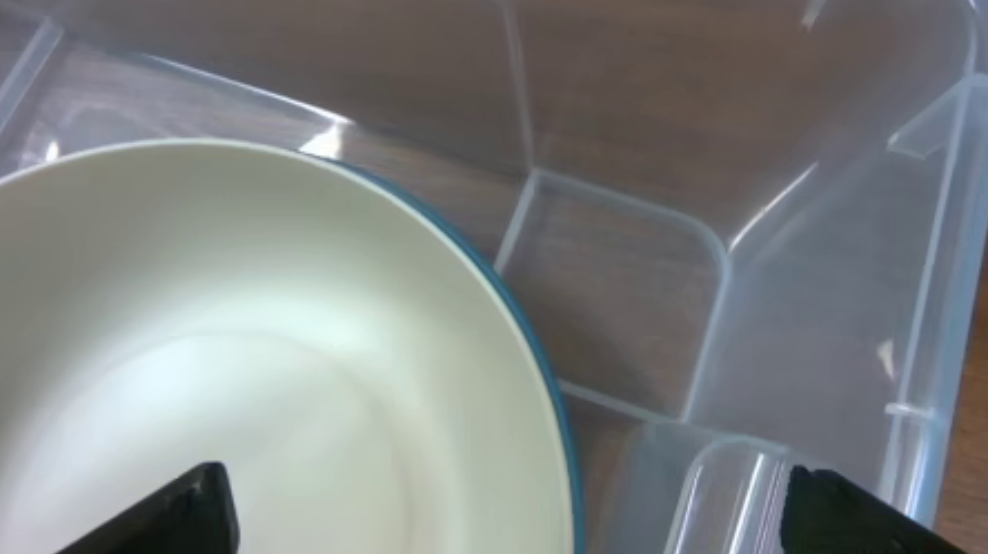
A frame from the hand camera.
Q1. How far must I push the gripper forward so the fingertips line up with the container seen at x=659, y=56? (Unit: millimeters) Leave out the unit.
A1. 145

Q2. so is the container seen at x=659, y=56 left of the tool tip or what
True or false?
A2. False

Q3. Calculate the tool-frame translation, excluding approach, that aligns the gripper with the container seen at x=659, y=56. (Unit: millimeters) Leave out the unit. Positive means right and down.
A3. [38, -31]

